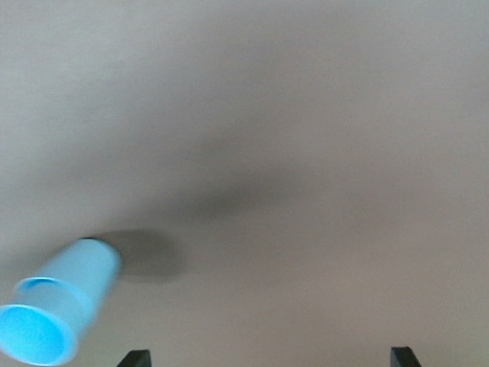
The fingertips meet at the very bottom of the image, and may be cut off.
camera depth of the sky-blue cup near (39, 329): 0.41 metres.
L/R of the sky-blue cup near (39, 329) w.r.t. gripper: Left.
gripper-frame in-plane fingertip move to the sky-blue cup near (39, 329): Left by 0.26 metres, then down by 0.10 metres.
